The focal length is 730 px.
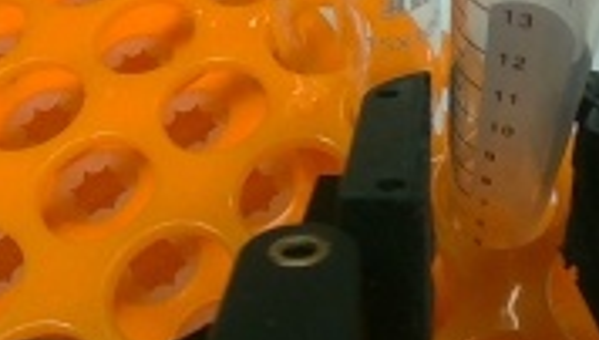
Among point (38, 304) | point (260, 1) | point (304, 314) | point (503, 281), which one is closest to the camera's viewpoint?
point (304, 314)

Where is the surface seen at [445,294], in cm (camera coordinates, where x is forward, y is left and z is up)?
(9.2, -1.9, -1.6)

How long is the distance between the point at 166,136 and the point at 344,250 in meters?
0.064

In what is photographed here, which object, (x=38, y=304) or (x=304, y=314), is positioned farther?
(x=38, y=304)

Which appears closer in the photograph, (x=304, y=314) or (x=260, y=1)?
(x=304, y=314)

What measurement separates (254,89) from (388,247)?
63 mm

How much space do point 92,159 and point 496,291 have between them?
0.233 feet

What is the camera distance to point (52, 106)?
5.49 inches

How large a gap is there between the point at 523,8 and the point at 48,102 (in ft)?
0.337

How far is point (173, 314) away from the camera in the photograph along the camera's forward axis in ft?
0.363

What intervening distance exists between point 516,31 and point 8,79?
4.13 inches

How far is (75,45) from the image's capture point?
0.459ft

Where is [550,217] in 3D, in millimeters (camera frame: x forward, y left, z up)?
(92, -33, -6)

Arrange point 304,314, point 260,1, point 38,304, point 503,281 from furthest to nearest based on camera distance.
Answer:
point 260,1 → point 38,304 → point 503,281 → point 304,314

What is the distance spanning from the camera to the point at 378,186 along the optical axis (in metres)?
0.075

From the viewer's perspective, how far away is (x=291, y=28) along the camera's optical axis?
0.122 m

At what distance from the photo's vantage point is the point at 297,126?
0.401 ft

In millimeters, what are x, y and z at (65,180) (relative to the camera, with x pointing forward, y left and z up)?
(128, 37, -1)

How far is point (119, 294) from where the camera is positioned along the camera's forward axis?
11.4 cm

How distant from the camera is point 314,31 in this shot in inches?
4.76

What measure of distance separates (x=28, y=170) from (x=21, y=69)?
0.90 inches

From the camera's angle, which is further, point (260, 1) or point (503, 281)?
point (260, 1)

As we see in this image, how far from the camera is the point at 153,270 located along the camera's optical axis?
0.118 m
